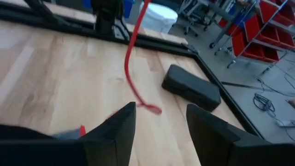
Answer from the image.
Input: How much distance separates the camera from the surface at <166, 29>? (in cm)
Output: About 164.1 cm.
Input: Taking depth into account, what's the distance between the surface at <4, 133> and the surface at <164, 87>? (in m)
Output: About 0.313 m.
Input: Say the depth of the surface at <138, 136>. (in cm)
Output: About 27.4 cm.
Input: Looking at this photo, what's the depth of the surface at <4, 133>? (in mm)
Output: About 194 mm.
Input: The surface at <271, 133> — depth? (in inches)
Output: About 69.1 in.
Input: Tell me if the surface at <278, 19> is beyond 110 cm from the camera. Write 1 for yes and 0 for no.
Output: 1
